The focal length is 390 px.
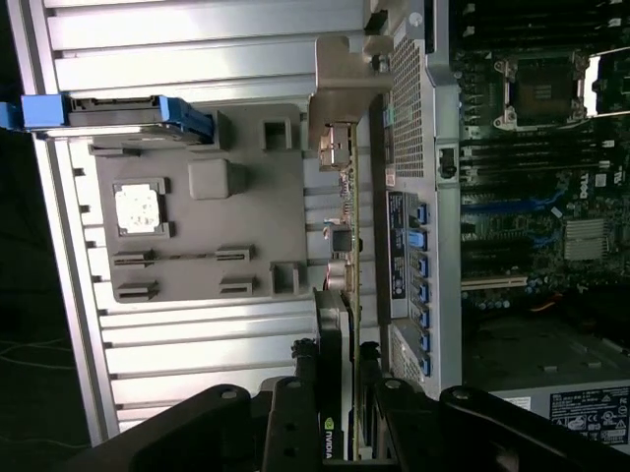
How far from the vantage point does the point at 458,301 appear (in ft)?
0.89

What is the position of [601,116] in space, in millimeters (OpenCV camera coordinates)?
(299, -130, 398)

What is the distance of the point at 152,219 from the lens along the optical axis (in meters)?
0.40

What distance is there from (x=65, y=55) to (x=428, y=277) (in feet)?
1.39

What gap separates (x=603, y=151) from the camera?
0.40m

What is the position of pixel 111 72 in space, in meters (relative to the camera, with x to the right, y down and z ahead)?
(-0.210, -0.176, 0.399)

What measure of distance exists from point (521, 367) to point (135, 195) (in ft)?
1.30

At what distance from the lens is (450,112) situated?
9.87 inches

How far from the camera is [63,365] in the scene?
1.37 meters

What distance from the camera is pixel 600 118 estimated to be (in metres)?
0.40

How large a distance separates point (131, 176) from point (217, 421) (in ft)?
1.24

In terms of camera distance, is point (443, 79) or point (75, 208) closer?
point (443, 79)

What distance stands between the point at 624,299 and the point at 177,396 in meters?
0.50

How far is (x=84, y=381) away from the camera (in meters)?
0.46

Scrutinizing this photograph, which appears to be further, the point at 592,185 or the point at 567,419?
the point at 592,185

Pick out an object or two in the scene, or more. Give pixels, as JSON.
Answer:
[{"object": "gpu", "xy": [344, 284]}]

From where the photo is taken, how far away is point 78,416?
140.7cm

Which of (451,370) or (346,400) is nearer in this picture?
(346,400)
